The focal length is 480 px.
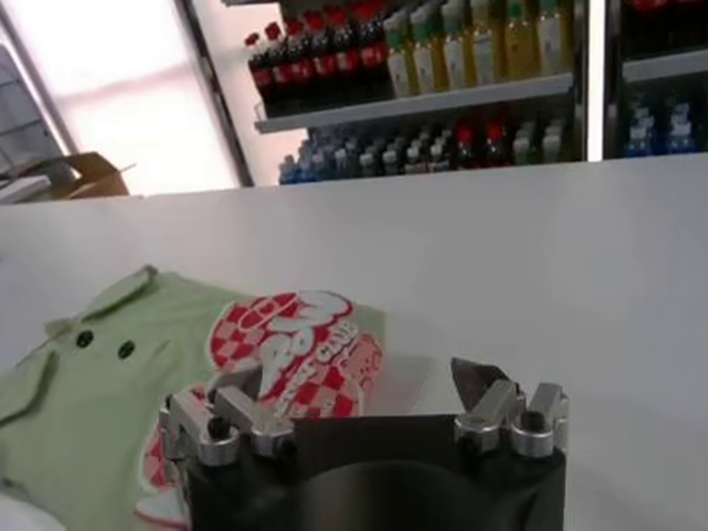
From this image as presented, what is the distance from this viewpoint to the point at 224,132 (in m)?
2.297

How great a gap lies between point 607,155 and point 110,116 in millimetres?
2487

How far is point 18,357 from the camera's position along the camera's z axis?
44.5cm

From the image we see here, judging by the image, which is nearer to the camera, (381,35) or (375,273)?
(375,273)

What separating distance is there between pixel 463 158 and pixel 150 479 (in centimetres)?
114.6

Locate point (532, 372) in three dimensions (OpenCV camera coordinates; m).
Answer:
(0.102, 0.061, 0.272)

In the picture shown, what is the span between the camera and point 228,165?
95.79 inches

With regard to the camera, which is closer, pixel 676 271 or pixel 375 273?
pixel 676 271

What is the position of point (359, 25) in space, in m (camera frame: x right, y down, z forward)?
(0.014, -0.604, 1.207)

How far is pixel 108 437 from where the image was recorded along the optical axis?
286 mm

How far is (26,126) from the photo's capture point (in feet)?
8.916

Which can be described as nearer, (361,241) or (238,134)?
(361,241)

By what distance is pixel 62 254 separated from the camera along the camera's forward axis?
2.137 ft

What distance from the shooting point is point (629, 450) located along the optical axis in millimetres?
219

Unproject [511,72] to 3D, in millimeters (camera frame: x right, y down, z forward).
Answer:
(369, -452, 1127)

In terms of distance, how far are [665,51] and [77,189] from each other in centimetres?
259.7

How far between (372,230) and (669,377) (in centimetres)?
28.8

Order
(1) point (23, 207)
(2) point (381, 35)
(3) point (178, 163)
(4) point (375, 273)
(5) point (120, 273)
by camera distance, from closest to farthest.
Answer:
(4) point (375, 273) < (5) point (120, 273) < (1) point (23, 207) < (2) point (381, 35) < (3) point (178, 163)

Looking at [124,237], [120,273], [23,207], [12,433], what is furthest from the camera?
[23,207]

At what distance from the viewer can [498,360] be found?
28.8 cm

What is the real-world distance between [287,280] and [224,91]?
204.0cm

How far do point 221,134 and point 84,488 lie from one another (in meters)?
2.235

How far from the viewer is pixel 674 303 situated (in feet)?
0.957
